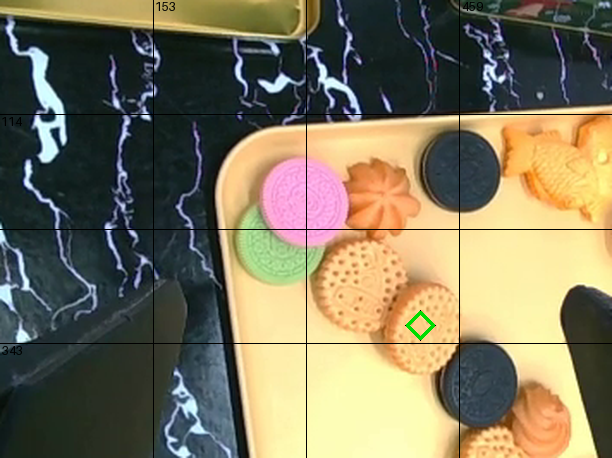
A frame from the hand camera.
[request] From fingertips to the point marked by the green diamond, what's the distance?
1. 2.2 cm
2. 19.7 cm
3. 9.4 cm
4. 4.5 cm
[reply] 2.
